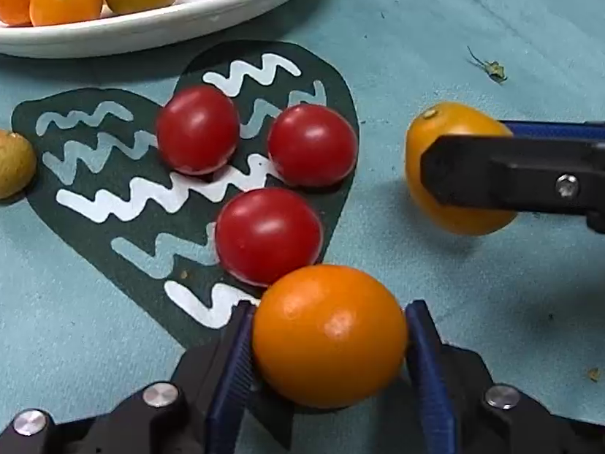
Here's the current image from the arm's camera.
If the small yellow fruit at (x=2, y=159) should be pushed toward the orange at (x=327, y=327), do the fingers go on its left or right side in the camera image?
left
Which way should the small yellow fruit at (x=2, y=159) slide to get closer to the centre of the photo, right or left?
right
Trimming the image upward from its lower edge, which of the small yellow fruit at (x=2, y=159) or the orange at (x=327, y=327) is the last to be trimmed off?
the small yellow fruit
